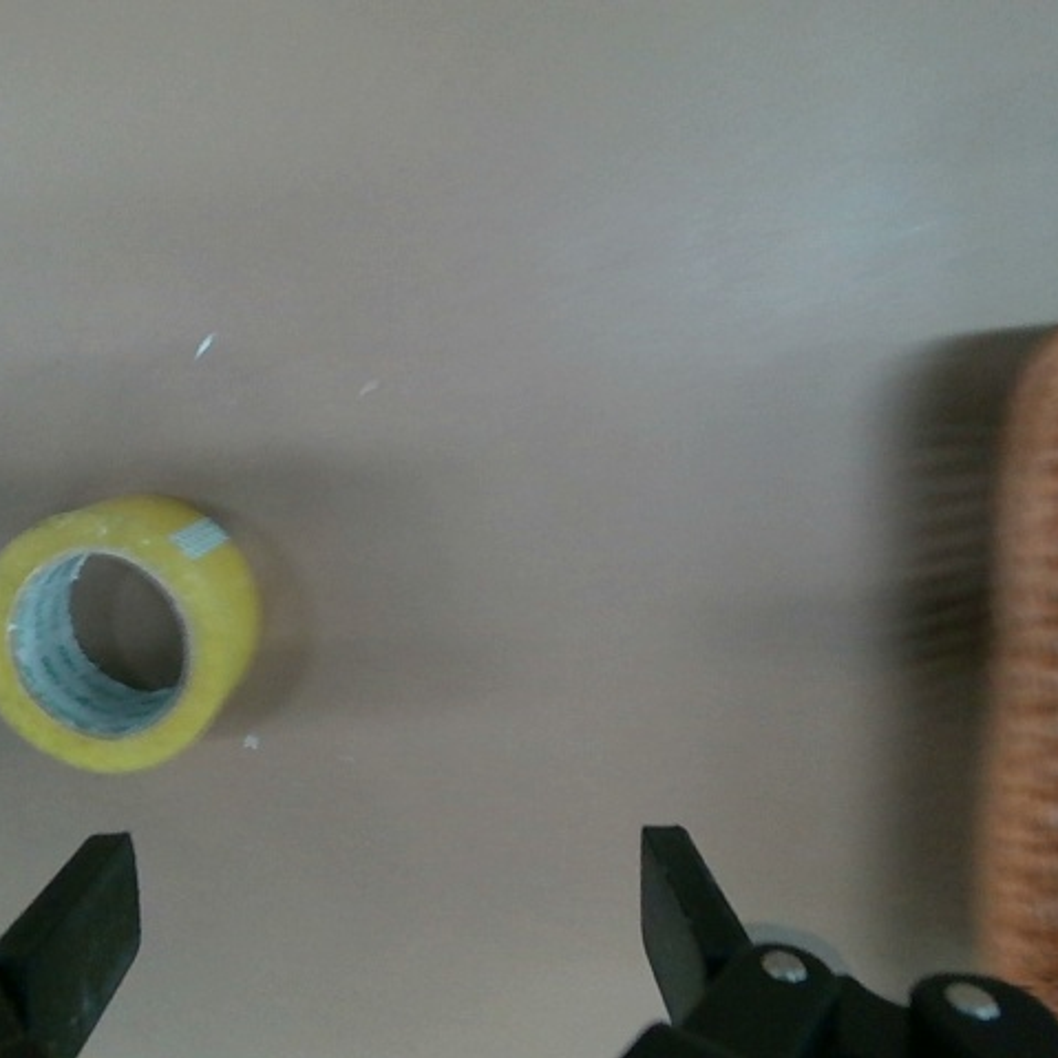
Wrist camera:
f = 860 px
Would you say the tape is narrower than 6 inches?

Yes

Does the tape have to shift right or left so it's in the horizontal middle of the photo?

right

